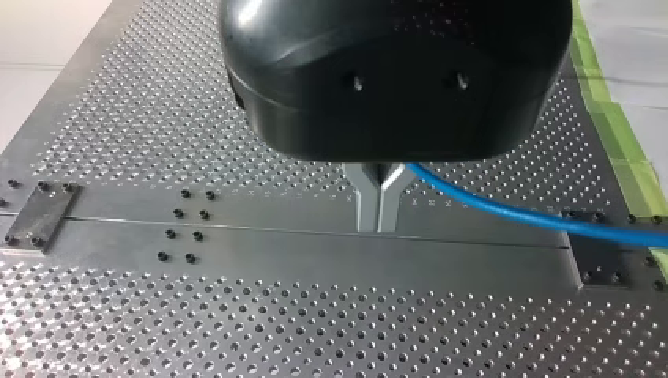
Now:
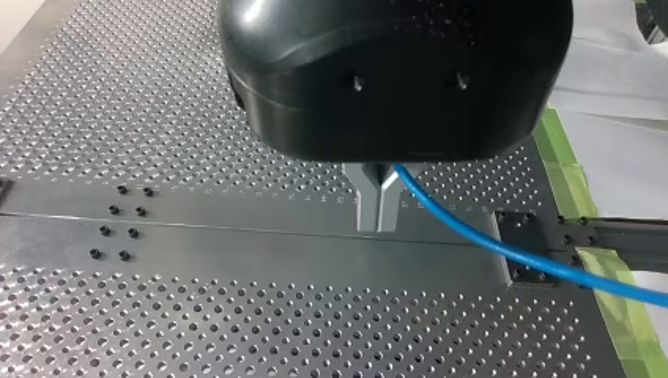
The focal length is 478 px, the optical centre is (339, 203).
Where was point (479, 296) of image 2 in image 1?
[549, 300]
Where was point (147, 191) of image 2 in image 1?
[209, 194]
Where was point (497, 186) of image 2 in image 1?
[562, 185]
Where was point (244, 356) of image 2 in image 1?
[310, 359]
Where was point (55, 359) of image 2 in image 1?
[129, 360]
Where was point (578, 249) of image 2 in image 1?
[652, 249]
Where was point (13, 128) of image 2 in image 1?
[80, 135]
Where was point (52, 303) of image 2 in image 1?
[123, 304]
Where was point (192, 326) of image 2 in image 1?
[258, 328]
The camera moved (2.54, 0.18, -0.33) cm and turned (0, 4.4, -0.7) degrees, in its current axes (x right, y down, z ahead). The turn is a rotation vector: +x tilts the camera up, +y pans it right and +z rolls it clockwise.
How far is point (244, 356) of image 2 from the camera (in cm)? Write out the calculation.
Match in image 1: (310, 359)
Lens distortion: small
With the camera's turn undone = (310, 359) rotated by (0, -4.4, 0.7) degrees = (271, 360)
Shift in x = 271 - 244 = 27 px
Pixels from centre = 271 - 339 = -68 px
Depth = (focal length * move right - pixels from centre * move ahead) / shift = (478 * 2.54 - (-68) * (-0.33)) / 27 = (1214.12 - 22.44) / 27 = 1191.68 / 27 = 44.1 cm
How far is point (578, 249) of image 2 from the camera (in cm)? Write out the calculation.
Match in image 1: (652, 249)
Lens distortion: small
With the camera's turn undone = (652, 249) rotated by (0, -4.4, 0.7) degrees = (601, 250)
Shift in x = 601 - 578 = 23 px
Pixels from centre = 601 - 339 = 262 px
Depth = (focal length * move right - pixels from centre * move ahead) / shift = (478 * 2.54 - 262 * (-0.33)) / 23 = (1214.12 - (-86.46)) / 23 = 1300.58 / 23 = 56.5 cm
